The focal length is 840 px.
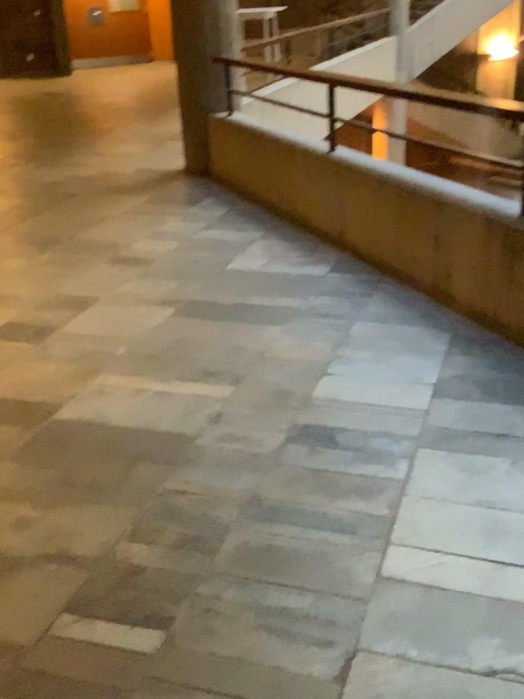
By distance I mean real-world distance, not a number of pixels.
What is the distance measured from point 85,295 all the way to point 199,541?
87.7 inches

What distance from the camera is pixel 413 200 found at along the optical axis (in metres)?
4.32

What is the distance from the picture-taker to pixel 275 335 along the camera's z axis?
375 centimetres

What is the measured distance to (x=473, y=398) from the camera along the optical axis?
3.12 metres

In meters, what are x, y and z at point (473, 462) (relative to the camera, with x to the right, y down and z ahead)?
(0.68, 0.36, 2.71)

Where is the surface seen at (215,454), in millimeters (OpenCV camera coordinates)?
(-156, 353, 2829)

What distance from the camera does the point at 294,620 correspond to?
2089mm

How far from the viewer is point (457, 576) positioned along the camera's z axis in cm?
221

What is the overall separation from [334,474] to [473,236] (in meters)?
1.66

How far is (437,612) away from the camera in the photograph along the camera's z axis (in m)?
2.09

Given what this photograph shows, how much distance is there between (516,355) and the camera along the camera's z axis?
3471 millimetres

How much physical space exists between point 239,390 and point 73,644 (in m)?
1.39

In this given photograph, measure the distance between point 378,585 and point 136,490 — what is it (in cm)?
85

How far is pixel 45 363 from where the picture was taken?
11.8ft

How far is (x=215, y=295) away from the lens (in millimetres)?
4255

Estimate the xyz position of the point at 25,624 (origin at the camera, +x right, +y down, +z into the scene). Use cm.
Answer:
(-59, 69, 212)
